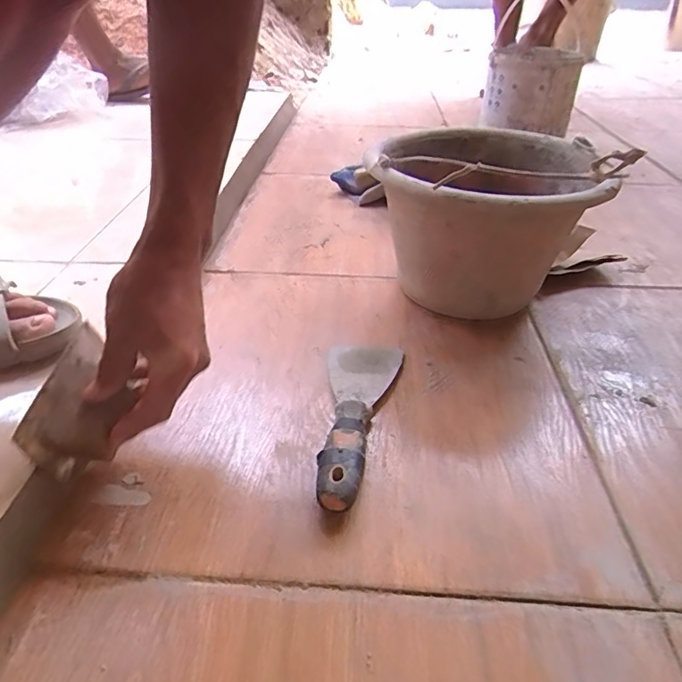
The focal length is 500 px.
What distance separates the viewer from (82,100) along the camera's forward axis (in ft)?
3.47

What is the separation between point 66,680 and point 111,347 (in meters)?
0.19

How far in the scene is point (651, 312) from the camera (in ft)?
1.84

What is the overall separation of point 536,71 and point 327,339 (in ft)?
2.16

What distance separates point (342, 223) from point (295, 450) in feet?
1.47

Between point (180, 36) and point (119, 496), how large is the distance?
31.3cm

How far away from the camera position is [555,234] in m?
0.46

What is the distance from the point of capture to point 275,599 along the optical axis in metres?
0.31

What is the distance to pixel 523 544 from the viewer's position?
1.106ft

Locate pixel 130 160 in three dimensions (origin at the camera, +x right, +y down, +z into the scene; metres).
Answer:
(-0.454, -0.391, 1.088)

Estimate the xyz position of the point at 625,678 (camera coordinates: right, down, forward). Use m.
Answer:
(0.156, 0.186, 0.277)

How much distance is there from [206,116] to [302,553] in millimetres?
291

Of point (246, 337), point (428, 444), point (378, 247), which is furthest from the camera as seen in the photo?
point (378, 247)

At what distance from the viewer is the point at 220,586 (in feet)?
1.03

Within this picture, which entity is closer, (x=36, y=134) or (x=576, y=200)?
(x=576, y=200)

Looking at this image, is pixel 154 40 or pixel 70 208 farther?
pixel 70 208

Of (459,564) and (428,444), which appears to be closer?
(459,564)

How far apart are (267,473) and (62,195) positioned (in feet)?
3.23

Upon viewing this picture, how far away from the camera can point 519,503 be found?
14.26 inches

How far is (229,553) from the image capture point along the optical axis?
33.2cm

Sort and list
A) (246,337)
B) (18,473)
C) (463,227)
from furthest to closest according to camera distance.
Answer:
(246,337), (463,227), (18,473)

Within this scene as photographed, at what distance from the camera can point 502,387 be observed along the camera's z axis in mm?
468

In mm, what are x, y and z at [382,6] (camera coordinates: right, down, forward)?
(198, -1598, 2407)
